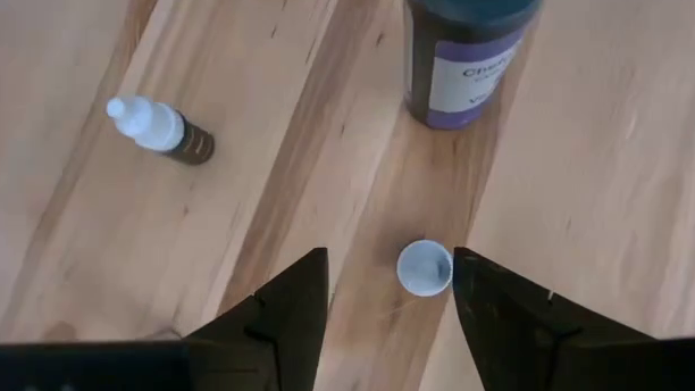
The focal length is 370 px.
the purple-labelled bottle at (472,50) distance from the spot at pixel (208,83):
12.8 cm
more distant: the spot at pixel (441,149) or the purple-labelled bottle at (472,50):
The spot at pixel (441,149)
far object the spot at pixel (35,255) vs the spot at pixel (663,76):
The spot at pixel (35,255)
